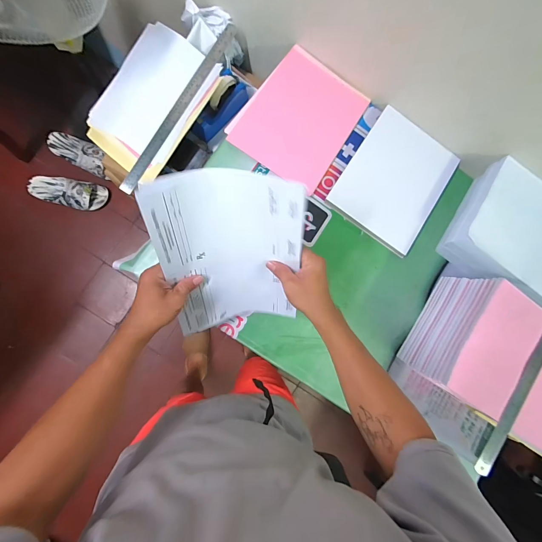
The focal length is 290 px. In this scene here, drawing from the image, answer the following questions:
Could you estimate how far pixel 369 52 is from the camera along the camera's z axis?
673 millimetres

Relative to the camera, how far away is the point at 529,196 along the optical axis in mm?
625

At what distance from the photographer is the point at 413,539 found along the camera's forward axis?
22.6cm

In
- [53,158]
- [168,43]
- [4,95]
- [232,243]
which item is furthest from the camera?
[53,158]

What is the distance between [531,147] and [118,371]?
152.5 cm

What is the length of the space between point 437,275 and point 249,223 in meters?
0.490

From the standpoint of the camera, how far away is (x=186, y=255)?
421mm

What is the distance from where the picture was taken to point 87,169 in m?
1.142

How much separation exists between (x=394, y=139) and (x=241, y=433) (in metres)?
0.658

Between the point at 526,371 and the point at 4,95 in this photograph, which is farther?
the point at 4,95

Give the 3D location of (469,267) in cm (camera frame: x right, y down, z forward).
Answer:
(43.0, -0.7, 62.2)

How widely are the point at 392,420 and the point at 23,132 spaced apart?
57.79 inches

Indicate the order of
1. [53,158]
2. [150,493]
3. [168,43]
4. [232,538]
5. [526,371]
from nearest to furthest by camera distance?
[232,538]
[150,493]
[526,371]
[168,43]
[53,158]

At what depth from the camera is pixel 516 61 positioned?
1.819ft

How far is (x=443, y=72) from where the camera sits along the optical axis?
63.5cm

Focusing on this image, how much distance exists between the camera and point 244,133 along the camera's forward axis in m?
0.613

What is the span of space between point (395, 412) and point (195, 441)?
9.89 inches

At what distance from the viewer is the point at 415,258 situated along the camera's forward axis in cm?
64.7

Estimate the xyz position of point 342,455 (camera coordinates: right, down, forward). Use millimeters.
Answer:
(283, 732, 1139)

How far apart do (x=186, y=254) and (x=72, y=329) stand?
1062 mm

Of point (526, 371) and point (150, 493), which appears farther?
point (526, 371)

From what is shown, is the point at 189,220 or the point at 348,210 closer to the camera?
the point at 189,220

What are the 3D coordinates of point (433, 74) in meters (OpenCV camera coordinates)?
(0.366, -0.443, 0.648)
